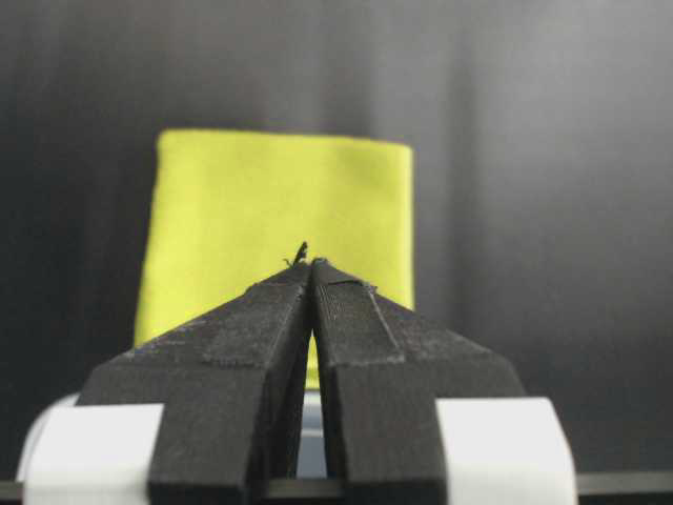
The scene depth at the surface at (x=201, y=289) is 35.8 cm.
The 3D distance between the surface at (x=39, y=369) and the surface at (x=201, y=289) comes to 9.3 cm.
The estimated distance from the surface at (x=551, y=200) to the surface at (x=537, y=115) is 5.3 cm.
